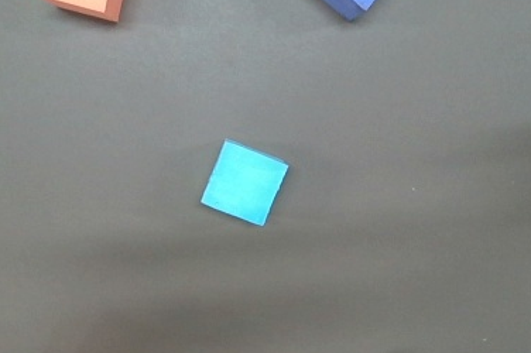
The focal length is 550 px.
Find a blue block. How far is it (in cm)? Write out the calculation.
Pixel: (246, 177)
Endpoints: (231, 215), (257, 151)
Span in the image = √((257 − 231)² + (215 − 151)²) = 69 px
Real span ≈ 6.2 cm
Depth = focal length × real span ÷ span in the image = 550 × 6.2 ÷ 69 = 49.4 cm
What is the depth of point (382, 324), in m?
0.58
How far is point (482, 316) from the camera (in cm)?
58.1
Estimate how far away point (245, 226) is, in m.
0.56
